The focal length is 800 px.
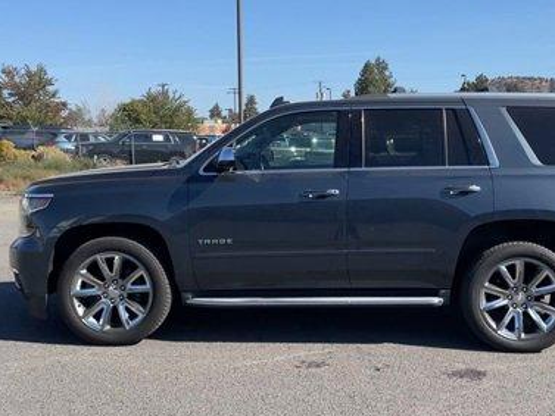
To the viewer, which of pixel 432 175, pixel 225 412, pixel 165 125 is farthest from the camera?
pixel 165 125

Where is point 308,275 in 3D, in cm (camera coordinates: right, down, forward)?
(22, 49, 574)

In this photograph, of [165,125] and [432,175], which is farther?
[165,125]

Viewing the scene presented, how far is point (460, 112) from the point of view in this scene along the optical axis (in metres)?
5.78

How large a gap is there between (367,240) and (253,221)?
2.69 feet

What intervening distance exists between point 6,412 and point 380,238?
266 centimetres

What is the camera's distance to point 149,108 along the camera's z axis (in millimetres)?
53866

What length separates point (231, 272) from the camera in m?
5.79

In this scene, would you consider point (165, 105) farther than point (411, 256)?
Yes

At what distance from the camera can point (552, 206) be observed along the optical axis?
553cm

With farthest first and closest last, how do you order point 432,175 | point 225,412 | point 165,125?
point 165,125 → point 432,175 → point 225,412

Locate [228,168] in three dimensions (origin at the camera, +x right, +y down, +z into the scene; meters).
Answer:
(-0.35, -0.29, 5.77)

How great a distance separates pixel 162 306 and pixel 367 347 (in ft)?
4.98

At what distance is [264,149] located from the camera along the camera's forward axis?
5.89 m

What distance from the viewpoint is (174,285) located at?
6.05 meters

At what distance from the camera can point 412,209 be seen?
18.3ft

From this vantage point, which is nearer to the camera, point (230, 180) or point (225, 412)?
point (225, 412)

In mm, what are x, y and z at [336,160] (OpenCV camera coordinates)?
(429, -343, 5769)

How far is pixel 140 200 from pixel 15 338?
150 centimetres

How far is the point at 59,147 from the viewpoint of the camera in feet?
110

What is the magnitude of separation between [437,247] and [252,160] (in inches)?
58.6

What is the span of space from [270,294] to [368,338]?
2.77ft

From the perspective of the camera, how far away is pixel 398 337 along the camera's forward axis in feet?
19.8
